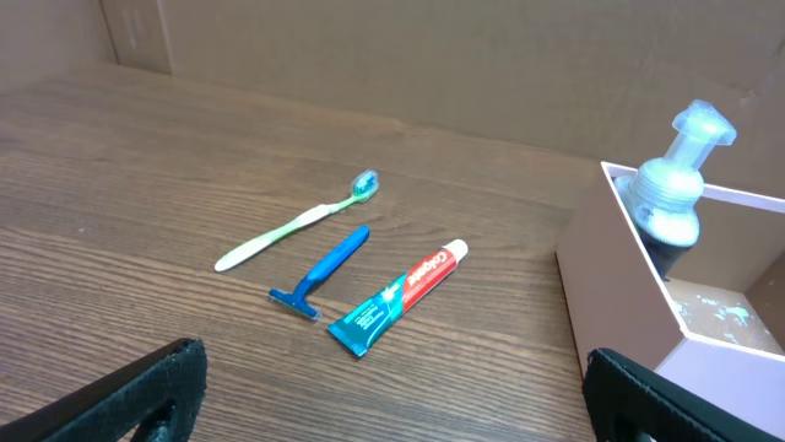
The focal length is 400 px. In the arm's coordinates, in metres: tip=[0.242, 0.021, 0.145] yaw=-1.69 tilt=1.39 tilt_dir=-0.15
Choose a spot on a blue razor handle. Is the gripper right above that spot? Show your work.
Blue razor handle: at (292, 300)
Where the gripper would land: below the picture
Gap right in the picture: about -0.051 m
Gap up in the picture: about 0.144 m
Picture right, in the arm's axes = (cos(yaw), sin(yaw)) = (cos(-1.69), sin(-1.69)) = (-0.119, -0.993)
Picture up, in the arm's axes = (-sin(yaw), cos(yaw)) = (0.993, -0.119)
Move = gap right * picture right + gap up * picture up = -0.051 * (-0.119, -0.993) + 0.144 * (0.993, -0.119) = (0.149, 0.034) m
New position = tip + move = (0.242, 0.021) + (0.149, 0.034) = (0.391, 0.055) m
Length of the move = sqrt(0.149^2 + 0.034^2) = 0.153 m
Lined up (within 0.02 m)? 0.153 >= 0.02, so no
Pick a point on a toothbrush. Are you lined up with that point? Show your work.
Toothbrush: at (366, 182)
Where the gripper would land: below the picture
Gap right in the picture: about -0.008 m
Gap up in the picture: about 0.302 m
Picture right, in the arm's axes = (cos(yaw), sin(yaw)) = (cos(-1.69), sin(-1.69)) = (-0.119, -0.993)
Picture up, in the arm's axes = (-sin(yaw), cos(yaw)) = (0.993, -0.119)
Move = gap right * picture right + gap up * picture up = -0.008 * (-0.119, -0.993) + 0.302 * (0.993, -0.119) = (0.301, -0.028) m
New position = tip + move = (0.242, 0.021) + (0.301, -0.028) = (0.543, -0.007) m
Length of the move = sqrt(0.301^2 + (-0.028)^2) = 0.302 m
Lined up (within 0.02 m)? 0.302 >= 0.02, so no
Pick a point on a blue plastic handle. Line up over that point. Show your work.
Blue plastic handle: at (341, 252)
Where the gripper would land: below the picture
Gap right in the picture: about -0.022 m
Gap up in the picture: about 0.197 m
Picture right, in the arm's axes = (cos(yaw), sin(yaw)) = (cos(-1.69), sin(-1.69)) = (-0.119, -0.993)
Picture up, in the arm's axes = (-sin(yaw), cos(yaw)) = (0.993, -0.119)
Move = gap right * picture right + gap up * picture up = -0.022 * (-0.119, -0.993) + 0.197 * (0.993, -0.119) = (0.198, -0.002) m
New position = tip + move = (0.242, 0.021) + (0.198, -0.002) = (0.440, 0.019) m
Length of the move = sqrt(0.198^2 + (-0.002)^2) = 0.198 m
Lined up already (within 0.02 m)? 0.198 >= 0.02, so no
